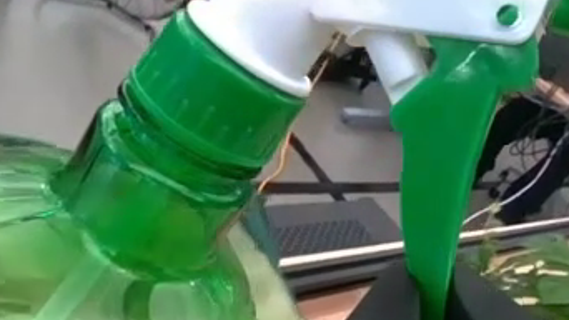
* **greater camera distance (the spot at pixel <328, 185>, the spot at pixel <343, 84>):** The spot at pixel <343, 84>
* **nearer to lens (the spot at pixel <290, 139> / the spot at pixel <489, 179>):** The spot at pixel <290, 139>
* **the spot at pixel <22, 72>/the spot at pixel <483, 194> farther from lens:** The spot at pixel <483, 194>
* **viewer distance to the spot at pixel <378, 127>:** 3.10 m
* **dist the spot at pixel <343, 84> to the spot at pixel <489, 179>:** 1.08 m
